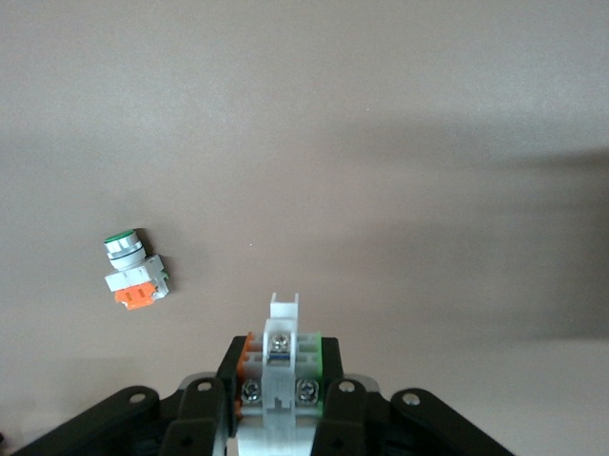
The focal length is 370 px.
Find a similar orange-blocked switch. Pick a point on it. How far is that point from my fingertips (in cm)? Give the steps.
Where the fingertips would meet: at (284, 371), depth ≈ 16.4 cm
Similar orange-blocked switch: at (136, 296), depth ≈ 30.7 cm
Ahead = object depth - fingertip depth = 30.7 - 16.4 = 14.3 cm
Right of the fingertips ≈ -13.3 cm
Down from the fingertips ≈ -0.8 cm
Distance = √(ahead² + right² + down²) = √(14.3² + (-13.3)² + (-0.8)²) = 19.5 cm
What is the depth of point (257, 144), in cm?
29.7
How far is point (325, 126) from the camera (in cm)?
29.2
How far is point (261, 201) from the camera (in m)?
0.311
